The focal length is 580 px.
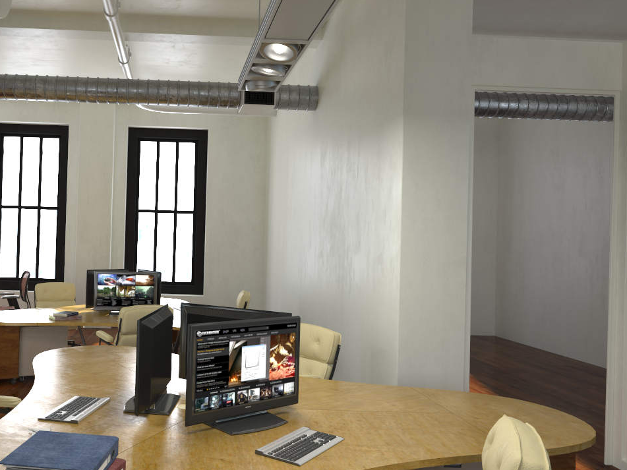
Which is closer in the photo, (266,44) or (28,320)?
(266,44)

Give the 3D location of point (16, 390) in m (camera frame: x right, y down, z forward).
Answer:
(-3.23, 1.72, 5.94)

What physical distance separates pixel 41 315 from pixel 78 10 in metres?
3.73

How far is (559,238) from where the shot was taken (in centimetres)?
1089

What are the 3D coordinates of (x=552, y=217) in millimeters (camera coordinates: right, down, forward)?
(3991, -293, 11072)

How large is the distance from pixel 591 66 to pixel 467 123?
1.12m

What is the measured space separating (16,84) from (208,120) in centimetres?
492

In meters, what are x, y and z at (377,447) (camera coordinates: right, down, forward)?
(0.30, 1.02, 2.94)

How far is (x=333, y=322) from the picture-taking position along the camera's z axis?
6.68 meters

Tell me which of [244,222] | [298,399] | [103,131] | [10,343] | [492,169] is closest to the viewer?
[298,399]

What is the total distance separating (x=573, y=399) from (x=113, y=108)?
8.61 metres

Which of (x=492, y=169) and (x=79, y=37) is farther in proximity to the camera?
(x=492, y=169)

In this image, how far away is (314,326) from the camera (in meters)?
5.10

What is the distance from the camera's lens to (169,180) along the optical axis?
18.7m

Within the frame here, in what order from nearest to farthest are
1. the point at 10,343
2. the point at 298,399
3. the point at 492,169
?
the point at 298,399
the point at 10,343
the point at 492,169

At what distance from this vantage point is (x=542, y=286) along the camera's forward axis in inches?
444

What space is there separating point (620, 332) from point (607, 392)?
0.50 meters

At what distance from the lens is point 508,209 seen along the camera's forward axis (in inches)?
487

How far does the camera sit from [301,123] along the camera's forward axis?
858 cm

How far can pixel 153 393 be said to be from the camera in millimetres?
3102

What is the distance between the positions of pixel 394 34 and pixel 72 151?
770 cm

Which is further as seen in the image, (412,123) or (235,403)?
(412,123)

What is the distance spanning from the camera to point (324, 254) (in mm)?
7151
